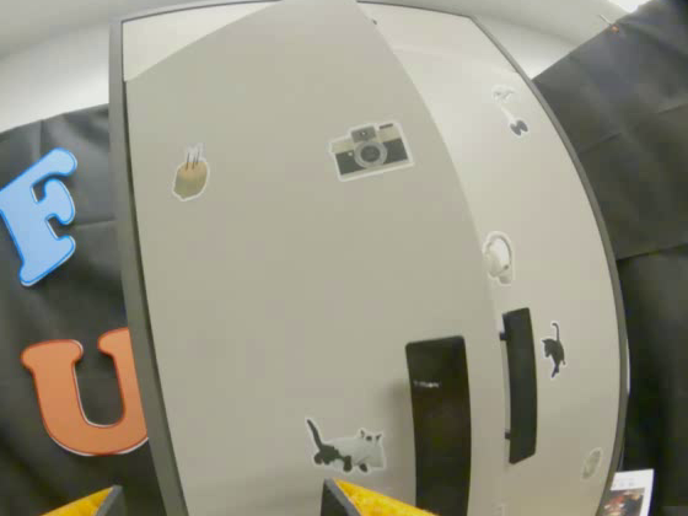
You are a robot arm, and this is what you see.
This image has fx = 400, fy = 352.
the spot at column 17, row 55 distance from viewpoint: 106 centimeters.
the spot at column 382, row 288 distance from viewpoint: 24 centimeters.
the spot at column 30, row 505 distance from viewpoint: 50 centimeters.
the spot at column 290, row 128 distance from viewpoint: 28 centimeters.
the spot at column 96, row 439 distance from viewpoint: 62 centimeters.
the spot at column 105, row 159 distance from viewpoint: 77 centimeters.
